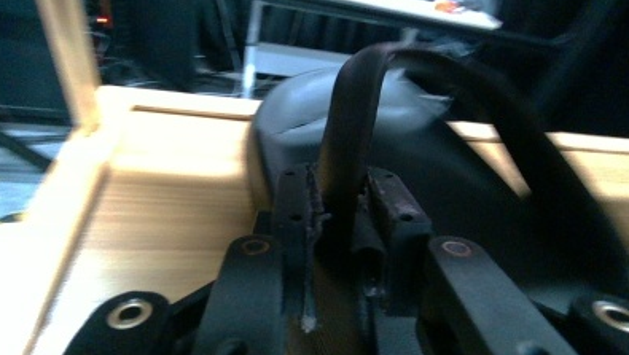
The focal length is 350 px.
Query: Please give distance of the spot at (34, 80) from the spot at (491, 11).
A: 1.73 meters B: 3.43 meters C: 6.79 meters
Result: A
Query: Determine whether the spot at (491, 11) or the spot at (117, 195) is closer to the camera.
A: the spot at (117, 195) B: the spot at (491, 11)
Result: A
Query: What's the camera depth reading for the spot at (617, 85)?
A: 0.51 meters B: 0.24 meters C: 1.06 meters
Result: C
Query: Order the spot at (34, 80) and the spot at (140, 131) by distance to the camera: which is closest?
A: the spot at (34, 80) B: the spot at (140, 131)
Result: B
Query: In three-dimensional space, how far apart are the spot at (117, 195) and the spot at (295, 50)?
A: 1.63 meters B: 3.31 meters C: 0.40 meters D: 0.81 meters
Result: A
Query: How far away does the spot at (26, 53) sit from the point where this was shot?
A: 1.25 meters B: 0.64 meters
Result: A
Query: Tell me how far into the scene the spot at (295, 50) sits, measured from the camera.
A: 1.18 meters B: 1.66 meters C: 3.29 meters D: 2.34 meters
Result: B
